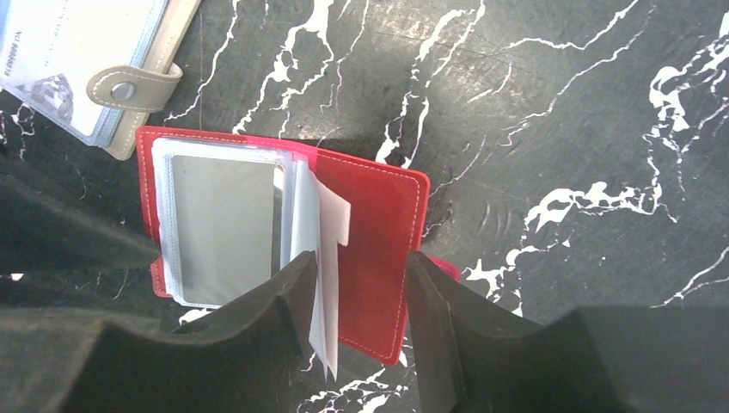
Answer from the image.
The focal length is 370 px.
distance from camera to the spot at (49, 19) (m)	0.173
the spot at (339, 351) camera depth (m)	0.241
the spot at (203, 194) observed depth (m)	0.187
